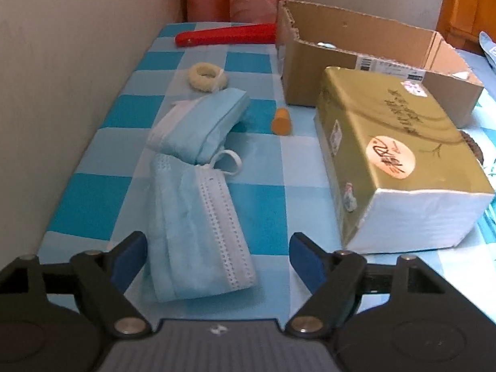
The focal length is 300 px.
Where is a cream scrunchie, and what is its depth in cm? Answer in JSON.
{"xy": [205, 76], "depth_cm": 32.1}
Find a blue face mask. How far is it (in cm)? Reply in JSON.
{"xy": [196, 127], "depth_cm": 20.3}
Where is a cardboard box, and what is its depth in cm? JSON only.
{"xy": [408, 185], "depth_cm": 12.9}
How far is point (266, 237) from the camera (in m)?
0.181
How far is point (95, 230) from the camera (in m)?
0.184
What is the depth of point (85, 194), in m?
0.207
